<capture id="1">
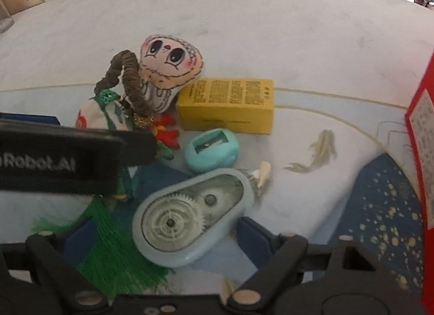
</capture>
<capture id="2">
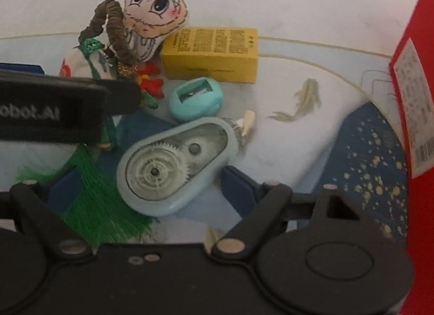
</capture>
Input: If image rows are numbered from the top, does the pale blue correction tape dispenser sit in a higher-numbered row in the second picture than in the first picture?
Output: no
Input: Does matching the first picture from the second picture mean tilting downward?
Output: no
